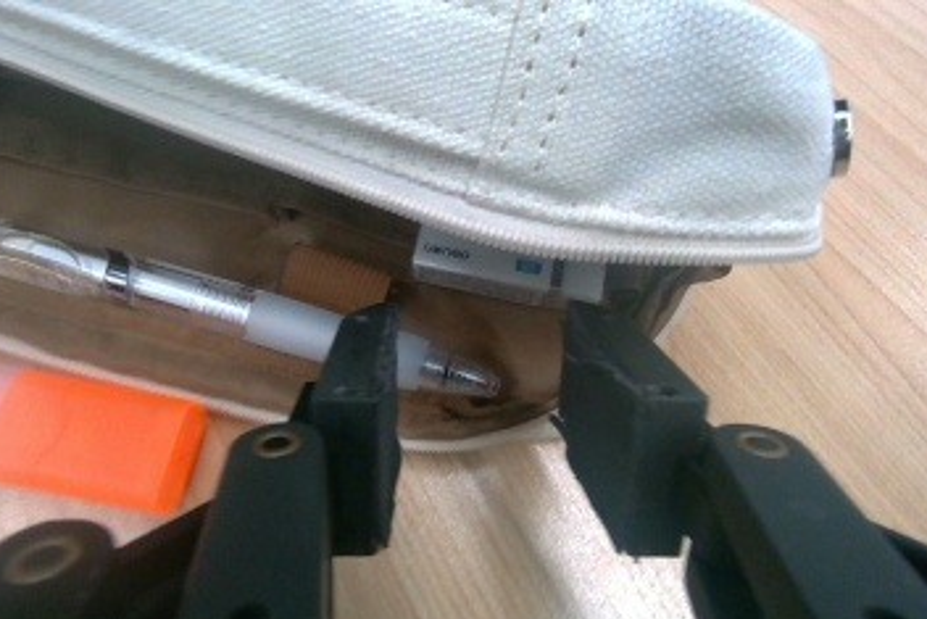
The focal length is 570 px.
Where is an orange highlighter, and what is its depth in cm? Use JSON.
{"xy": [69, 435], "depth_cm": 11.9}
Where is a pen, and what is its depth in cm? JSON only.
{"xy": [209, 301], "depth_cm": 13.0}
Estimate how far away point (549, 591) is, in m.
0.121
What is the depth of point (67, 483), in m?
0.118
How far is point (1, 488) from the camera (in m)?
0.129
